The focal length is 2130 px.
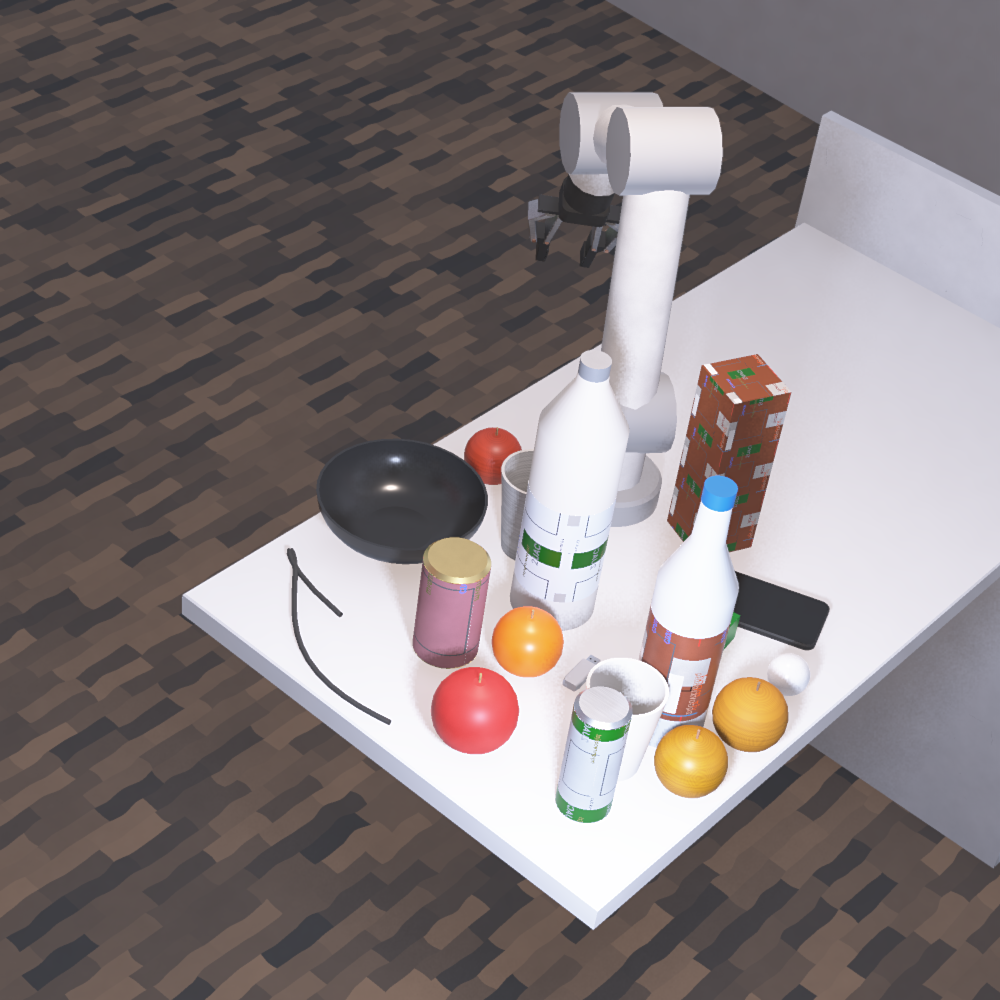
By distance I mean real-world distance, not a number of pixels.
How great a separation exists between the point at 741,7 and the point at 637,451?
8.980ft

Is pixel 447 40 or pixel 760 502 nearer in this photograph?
pixel 760 502

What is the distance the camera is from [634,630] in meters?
2.18

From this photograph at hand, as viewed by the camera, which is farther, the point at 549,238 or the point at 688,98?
the point at 688,98

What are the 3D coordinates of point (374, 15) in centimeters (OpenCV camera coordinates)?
(-28.6, -110.5, 486.3)

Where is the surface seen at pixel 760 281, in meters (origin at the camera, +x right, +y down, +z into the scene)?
(0.330, -0.277, 2.701)

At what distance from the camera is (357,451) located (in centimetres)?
227.1

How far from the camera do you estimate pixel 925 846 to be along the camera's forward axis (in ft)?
10.23

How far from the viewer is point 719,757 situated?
1980 millimetres

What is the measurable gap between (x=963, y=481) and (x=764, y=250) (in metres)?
0.48

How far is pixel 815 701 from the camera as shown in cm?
213.1

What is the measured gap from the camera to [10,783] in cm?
300.4

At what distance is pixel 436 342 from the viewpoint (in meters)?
3.93

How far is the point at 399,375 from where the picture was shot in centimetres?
383.8

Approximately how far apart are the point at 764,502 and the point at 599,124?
1.522 ft

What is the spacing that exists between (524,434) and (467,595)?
1.332ft

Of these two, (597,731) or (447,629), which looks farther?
(447,629)
